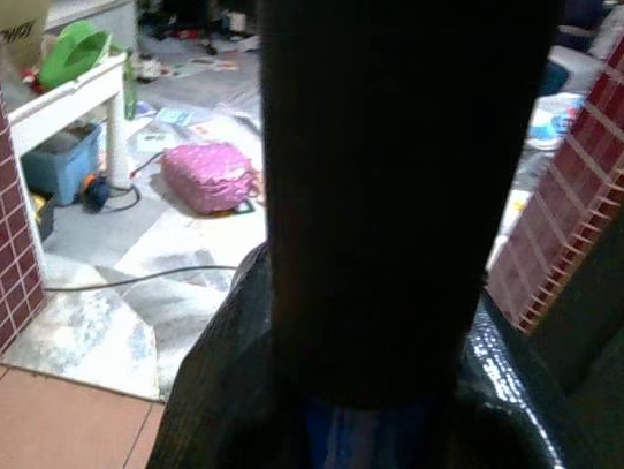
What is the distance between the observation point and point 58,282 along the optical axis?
1046 mm

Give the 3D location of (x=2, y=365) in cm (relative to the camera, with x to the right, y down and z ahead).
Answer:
(-57.3, 24.3, 86.9)

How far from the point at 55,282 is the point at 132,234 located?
230 millimetres

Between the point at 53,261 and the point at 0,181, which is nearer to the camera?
the point at 0,181

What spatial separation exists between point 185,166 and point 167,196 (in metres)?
0.130

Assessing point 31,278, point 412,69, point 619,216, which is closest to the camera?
point 412,69

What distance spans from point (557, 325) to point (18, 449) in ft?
2.818

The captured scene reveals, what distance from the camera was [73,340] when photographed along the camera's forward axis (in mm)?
937

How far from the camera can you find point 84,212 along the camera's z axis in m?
1.255

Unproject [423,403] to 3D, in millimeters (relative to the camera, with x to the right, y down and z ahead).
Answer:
(15, 22, 62)

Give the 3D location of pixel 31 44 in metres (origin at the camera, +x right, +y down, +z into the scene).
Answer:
(-0.688, -0.467, 1.131)

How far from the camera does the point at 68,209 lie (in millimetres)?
1251

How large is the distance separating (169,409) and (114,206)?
4.427 ft

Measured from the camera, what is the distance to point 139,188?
4.549ft

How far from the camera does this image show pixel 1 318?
0.854 metres

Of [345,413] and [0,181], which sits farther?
[0,181]

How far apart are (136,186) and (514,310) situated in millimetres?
1097

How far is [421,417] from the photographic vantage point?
2.51 inches

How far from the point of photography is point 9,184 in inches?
31.16

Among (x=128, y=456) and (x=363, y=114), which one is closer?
(x=363, y=114)

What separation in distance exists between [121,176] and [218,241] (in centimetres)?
34.4

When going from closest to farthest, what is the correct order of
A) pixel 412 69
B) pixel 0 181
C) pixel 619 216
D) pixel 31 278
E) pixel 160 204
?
pixel 412 69
pixel 619 216
pixel 0 181
pixel 31 278
pixel 160 204

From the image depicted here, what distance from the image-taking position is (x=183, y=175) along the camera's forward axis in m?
1.301
